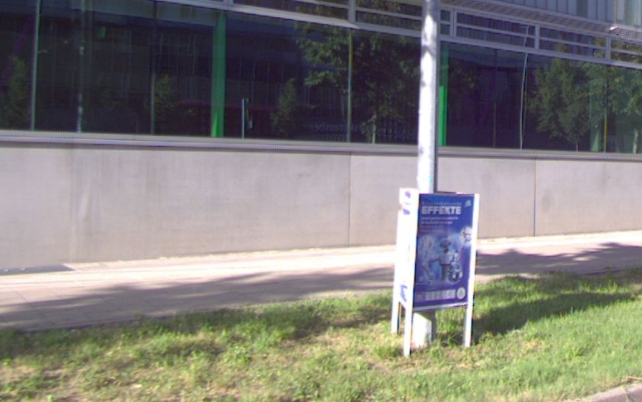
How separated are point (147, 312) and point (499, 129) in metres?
7.84

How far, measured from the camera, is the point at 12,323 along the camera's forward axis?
6.88m

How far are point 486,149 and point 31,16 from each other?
270 inches

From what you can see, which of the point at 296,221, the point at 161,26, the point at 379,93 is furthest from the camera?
the point at 379,93

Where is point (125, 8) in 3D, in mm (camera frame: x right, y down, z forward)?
(-2312, -2256, 10555)

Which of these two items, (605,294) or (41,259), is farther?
(41,259)

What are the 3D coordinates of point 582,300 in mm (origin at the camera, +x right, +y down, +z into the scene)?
(2596, 963, 7910)

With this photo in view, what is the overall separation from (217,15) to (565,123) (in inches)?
2768

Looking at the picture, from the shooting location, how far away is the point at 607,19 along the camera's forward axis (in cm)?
1458

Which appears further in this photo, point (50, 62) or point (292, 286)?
point (50, 62)

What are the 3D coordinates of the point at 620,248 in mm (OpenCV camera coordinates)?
(4524, 705, 11942)

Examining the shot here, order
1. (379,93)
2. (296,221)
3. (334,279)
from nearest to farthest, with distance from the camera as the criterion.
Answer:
(334,279) < (296,221) < (379,93)

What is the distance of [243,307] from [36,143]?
3805mm

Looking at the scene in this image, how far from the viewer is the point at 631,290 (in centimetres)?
850

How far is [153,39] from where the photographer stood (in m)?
10.6

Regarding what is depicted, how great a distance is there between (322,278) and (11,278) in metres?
3.06

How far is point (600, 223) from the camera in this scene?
1473cm

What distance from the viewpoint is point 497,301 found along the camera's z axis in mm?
7892

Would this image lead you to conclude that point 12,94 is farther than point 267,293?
Yes

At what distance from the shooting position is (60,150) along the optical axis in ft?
33.3

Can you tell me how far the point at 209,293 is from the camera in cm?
820

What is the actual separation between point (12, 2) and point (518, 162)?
309 inches

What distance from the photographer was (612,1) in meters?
14.7
